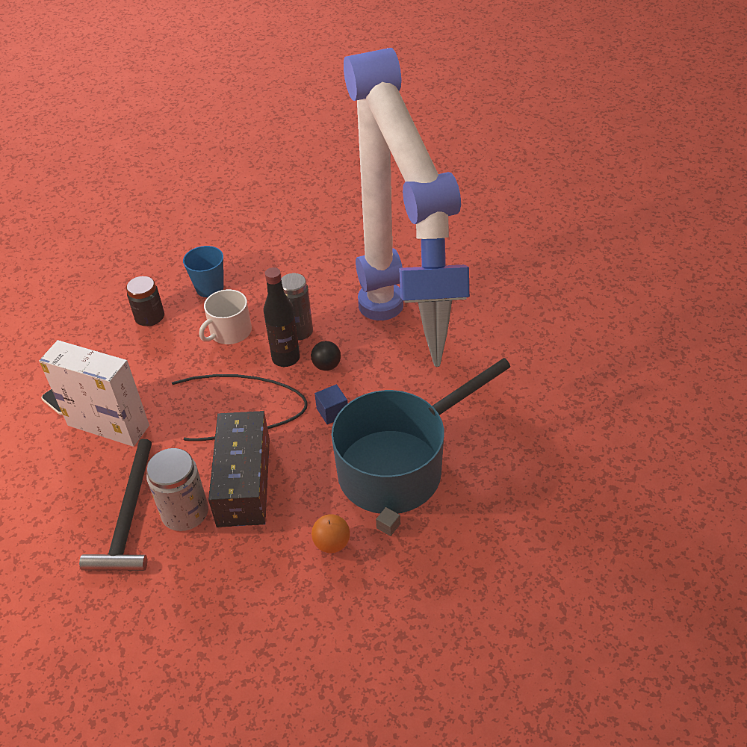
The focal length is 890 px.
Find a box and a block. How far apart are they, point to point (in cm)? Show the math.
Box: pixel (240, 469), depth ≈ 157.2 cm
Block: pixel (330, 403), depth ≈ 172.1 cm
Gap in the image plane ≈ 18.9 cm
Depth gap = 172.1 - 157.2 = 14.9 cm
Straight-line distance = sqrt(gap in the image plane^2 + depth gap^2) = sqrt(18.9^2 + 14.9^2) = 24.1 cm
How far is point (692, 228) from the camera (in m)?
2.12
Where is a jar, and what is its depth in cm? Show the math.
Location: (145, 301)
Opposite edges: (137, 277), (152, 325)
Apparent size = sqrt((152 - 137)^2 + (325 - 277)^2) = 50 px
True size ≈ 10.8 cm
Depth = focal length * true size / apparent size = 890 * 10.8 / 50 = 192.2 cm
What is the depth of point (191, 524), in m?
1.58
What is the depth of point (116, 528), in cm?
157.1
